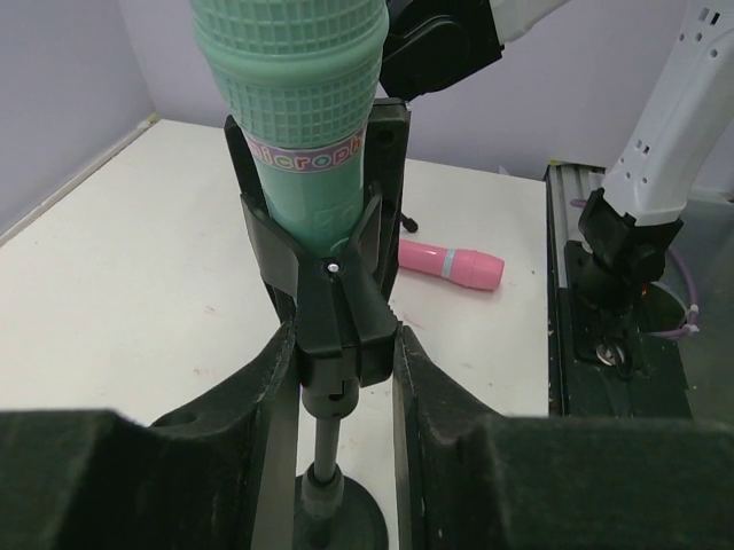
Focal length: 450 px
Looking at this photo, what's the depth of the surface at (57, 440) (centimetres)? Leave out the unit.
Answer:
3.2
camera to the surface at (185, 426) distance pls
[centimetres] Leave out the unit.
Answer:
6.8
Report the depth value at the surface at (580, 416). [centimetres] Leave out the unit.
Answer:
44.3
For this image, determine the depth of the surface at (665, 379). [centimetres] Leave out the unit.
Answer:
47.3
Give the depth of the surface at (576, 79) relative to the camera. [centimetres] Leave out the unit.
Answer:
66.4
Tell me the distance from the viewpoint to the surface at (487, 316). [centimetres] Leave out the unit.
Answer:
53.0
